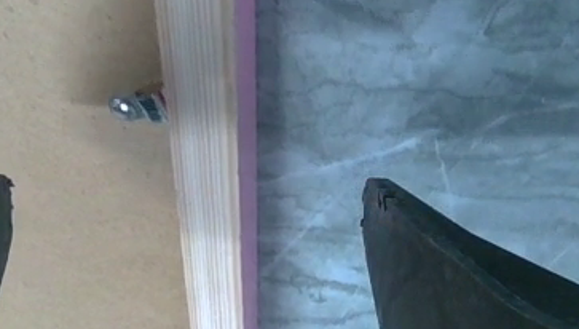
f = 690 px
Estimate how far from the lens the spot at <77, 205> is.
8.0 in
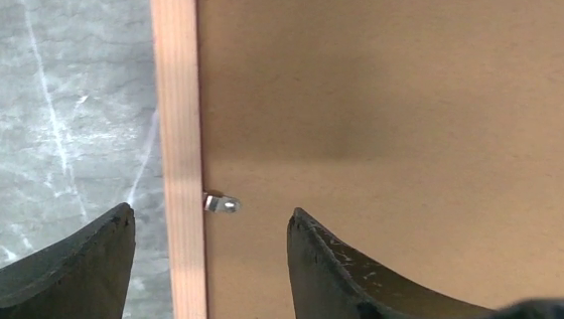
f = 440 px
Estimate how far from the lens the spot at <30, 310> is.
2.6 in
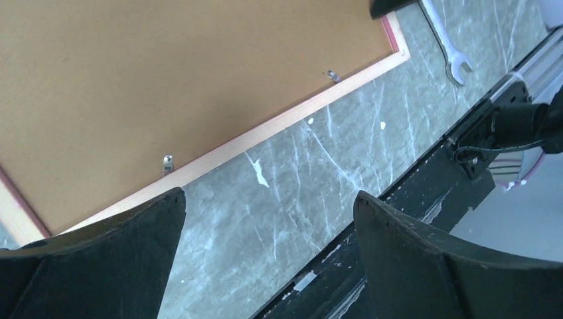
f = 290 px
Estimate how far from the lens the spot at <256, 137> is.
11.9 in
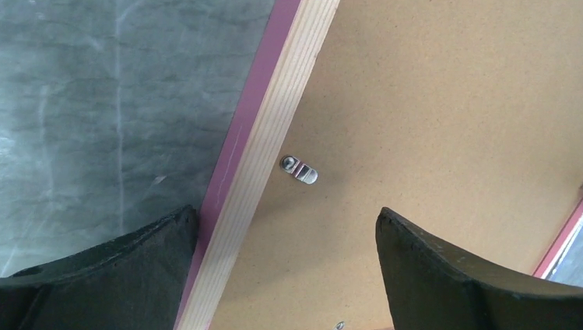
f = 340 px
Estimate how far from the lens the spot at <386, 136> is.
7.4 in
